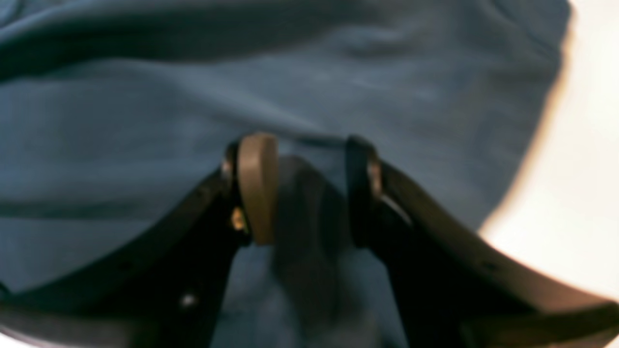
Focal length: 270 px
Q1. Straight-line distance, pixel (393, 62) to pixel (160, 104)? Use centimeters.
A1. Just about 12.0 cm.

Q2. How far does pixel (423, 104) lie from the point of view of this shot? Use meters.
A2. Looks like 0.134 m.

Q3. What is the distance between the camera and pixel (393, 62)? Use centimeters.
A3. Somewhere near 13.7 cm.

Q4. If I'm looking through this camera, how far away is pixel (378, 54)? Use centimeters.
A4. Looks like 13.7 cm.

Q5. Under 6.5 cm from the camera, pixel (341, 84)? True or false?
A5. false

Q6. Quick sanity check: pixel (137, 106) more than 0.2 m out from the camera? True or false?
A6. false

